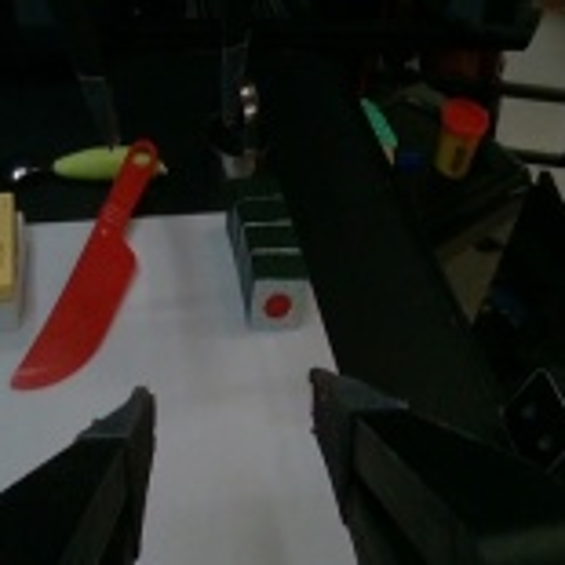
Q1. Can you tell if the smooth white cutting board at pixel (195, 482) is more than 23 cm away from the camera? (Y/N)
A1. Y.

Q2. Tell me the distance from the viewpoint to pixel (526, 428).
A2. The range from the camera to pixel (526, 428) is 38.4 cm.

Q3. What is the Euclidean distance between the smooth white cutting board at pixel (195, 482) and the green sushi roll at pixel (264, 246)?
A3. In the real scene, the smooth white cutting board at pixel (195, 482) and the green sushi roll at pixel (264, 246) are separated by 13.5 cm, point to point.

